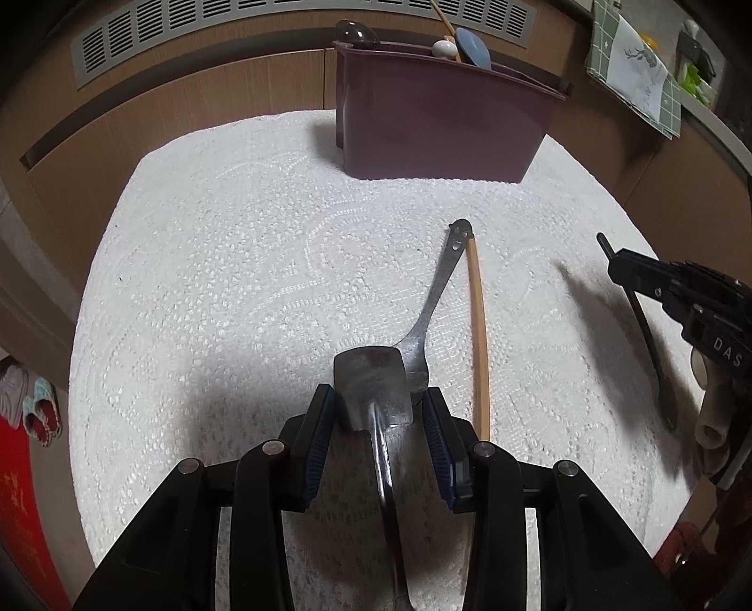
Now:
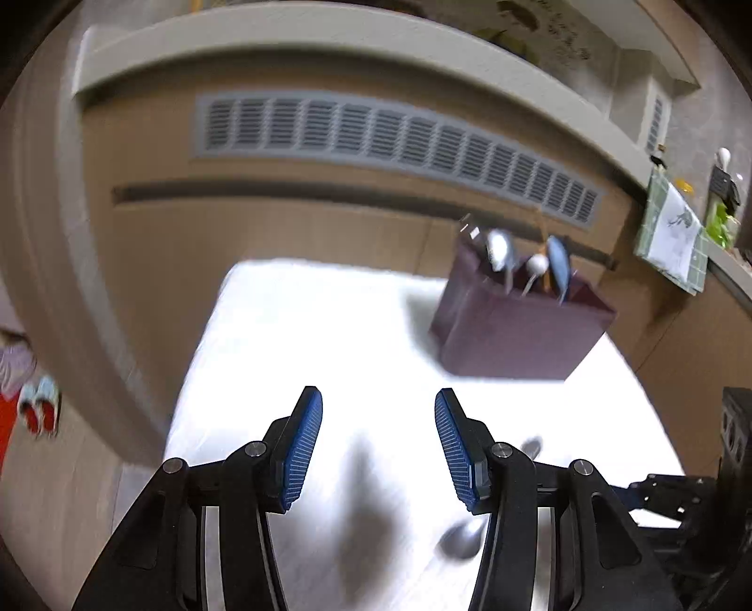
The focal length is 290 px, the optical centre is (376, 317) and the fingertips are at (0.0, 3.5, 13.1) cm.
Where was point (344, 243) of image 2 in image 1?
[236, 98]
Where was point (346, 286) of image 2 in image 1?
[241, 135]
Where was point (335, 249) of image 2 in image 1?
[229, 110]
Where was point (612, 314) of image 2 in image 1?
[550, 99]
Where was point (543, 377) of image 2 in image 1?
[485, 178]
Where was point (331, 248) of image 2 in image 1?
[225, 110]
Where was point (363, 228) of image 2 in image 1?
[252, 77]
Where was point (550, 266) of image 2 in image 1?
[461, 48]
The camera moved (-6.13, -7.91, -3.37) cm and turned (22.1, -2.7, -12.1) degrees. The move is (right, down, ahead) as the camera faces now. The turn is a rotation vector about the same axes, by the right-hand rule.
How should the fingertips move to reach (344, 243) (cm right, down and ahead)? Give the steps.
In image 1: (236, 98)
Lens distortion: too large to triangulate
Depth by eye: about 35.5 cm
Right of the camera: about -4.1 cm
Down from the camera: about -9.4 cm
From the fingertips = (right, down, depth) - fingertips = (-4.1, -9.4, 35.5) - (0.0, 3.5, 13.1) = (-4.1, -12.9, 22.4) cm
Is that point where the fingertips would close? no
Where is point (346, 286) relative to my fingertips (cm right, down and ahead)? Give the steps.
In image 1: (241, 135)
Lens distortion: too large to triangulate
Depth by eye: about 34.3 cm
Right of the camera = (x - centre x) * depth / focal length = (346 - 376) * 34.3 / 290 = -3.5 cm
Down from the camera = (y - centre y) * depth / focal length = (286 - 317) * 34.3 / 290 = -3.7 cm
From the fingertips = (right, down, depth) - fingertips = (-3.5, -3.7, 34.3) - (0.0, 3.5, 13.1) = (-3.5, -7.2, 21.2) cm
Is that point where the fingertips would close? no
